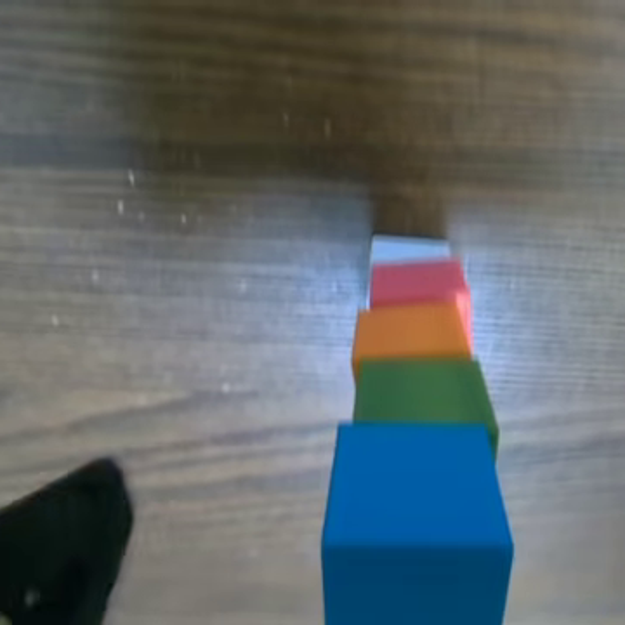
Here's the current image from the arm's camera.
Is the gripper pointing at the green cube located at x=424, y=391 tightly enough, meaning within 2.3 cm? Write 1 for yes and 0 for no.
1
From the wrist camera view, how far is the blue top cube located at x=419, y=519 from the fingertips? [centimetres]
2.3 cm
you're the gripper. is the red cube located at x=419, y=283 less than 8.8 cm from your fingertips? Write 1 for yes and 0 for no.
1
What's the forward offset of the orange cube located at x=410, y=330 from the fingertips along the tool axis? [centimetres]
4.1 cm
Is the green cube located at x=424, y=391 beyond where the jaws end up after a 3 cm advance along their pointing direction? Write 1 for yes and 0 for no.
0
